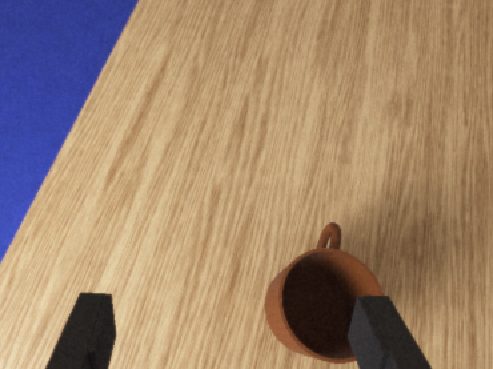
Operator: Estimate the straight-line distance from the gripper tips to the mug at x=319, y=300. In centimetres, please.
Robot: 32.5 cm
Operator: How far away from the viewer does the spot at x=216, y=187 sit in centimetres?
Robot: 48.1 cm
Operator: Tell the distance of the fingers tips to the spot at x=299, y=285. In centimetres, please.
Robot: 32.1 cm
